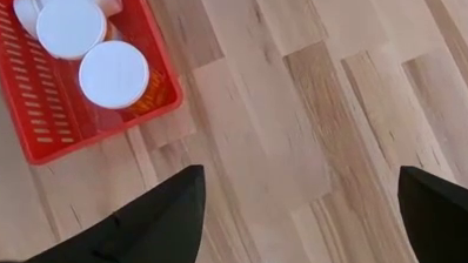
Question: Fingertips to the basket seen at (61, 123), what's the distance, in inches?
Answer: I estimate 10.2 inches.

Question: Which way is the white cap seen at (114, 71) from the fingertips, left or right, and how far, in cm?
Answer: Approximately 11.3 centimetres left.

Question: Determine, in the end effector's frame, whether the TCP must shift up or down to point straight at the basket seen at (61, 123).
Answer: Move down.

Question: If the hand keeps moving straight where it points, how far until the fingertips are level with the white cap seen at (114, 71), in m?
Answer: About 0.148 metres, forward only.

